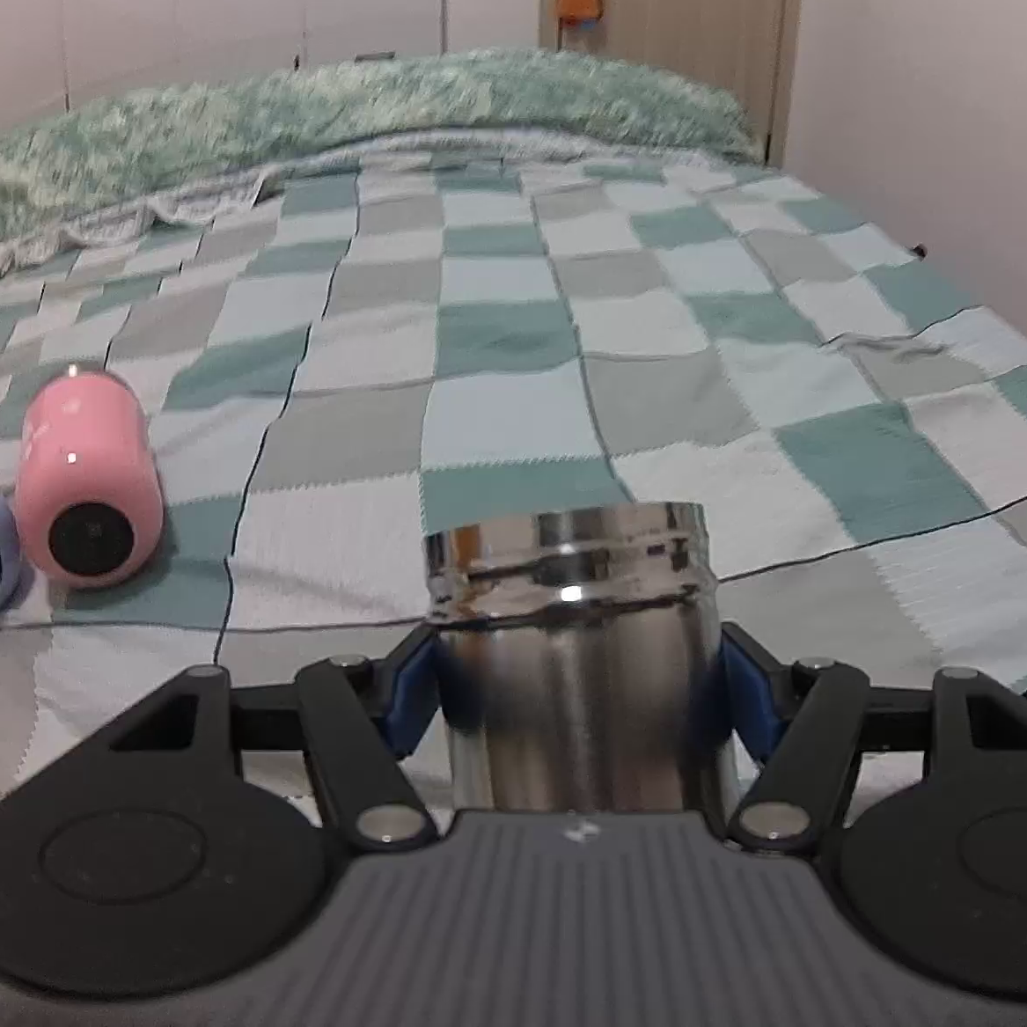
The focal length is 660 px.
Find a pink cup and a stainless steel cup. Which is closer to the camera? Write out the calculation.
Pink cup: pixel (89, 500), depth: about 23.7 cm
Stainless steel cup: pixel (573, 641), depth: about 10.8 cm
Comparison: 10.8 < 23.7
Closer to the camera: stainless steel cup
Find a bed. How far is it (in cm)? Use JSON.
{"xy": [678, 377], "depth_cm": 42.5}
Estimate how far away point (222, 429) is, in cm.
36.9
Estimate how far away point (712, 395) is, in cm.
40.7
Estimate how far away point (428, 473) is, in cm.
34.1
